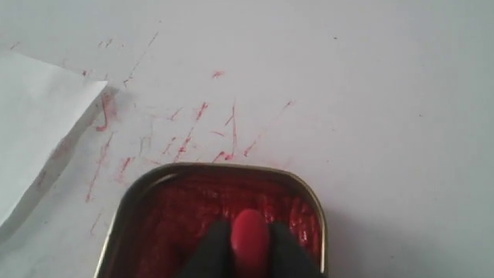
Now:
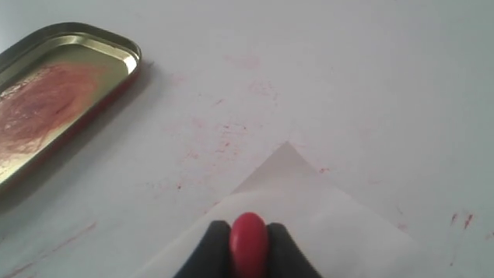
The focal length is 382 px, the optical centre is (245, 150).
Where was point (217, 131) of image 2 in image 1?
out of view
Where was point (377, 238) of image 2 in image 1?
[51, 70]
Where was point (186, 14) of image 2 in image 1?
out of view
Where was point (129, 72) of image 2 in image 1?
out of view
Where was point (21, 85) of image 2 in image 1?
out of view
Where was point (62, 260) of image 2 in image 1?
out of view
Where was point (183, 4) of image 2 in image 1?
out of view
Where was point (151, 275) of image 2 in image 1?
out of view
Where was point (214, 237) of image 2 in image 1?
on the gripper
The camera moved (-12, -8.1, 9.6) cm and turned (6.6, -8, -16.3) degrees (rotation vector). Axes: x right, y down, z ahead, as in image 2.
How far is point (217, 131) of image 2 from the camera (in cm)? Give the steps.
Same point in image 1: out of view, so can't triangulate
Depth ≈ 19.7 cm
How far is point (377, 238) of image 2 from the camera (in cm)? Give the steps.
Same point in image 1: (51, 70)
Lens distortion: small
Corrected for the turn = (51, 70) rotated by (-6.6, 8, 16.3) degrees = (138, 78)
Disparity in x = 138 − 377 = -239 px
Pixels from centre = 138 − 245 = -107 px
Depth = (focal length × move right − pixels from centre × move ahead) ÷ disparity = (382 × (-12) − (-107) × 9.6) ÷ (-239) = (-4584 − (-1027.2)) ÷ (-239) = -3556.8 ÷ (-239) = 14.9 cm
